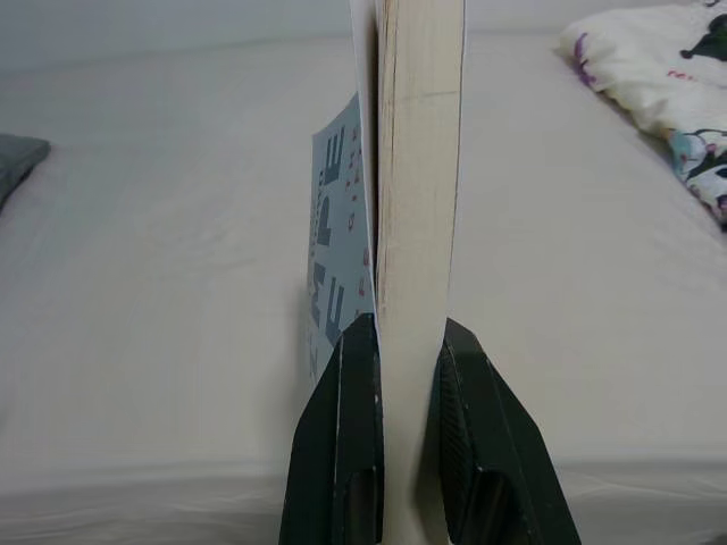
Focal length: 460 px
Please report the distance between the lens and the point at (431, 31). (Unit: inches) 3.3 in
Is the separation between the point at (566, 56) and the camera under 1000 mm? yes
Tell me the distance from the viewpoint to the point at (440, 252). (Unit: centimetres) 8.5 cm
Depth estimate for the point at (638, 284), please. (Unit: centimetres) 47.7 cm
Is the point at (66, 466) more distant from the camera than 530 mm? no
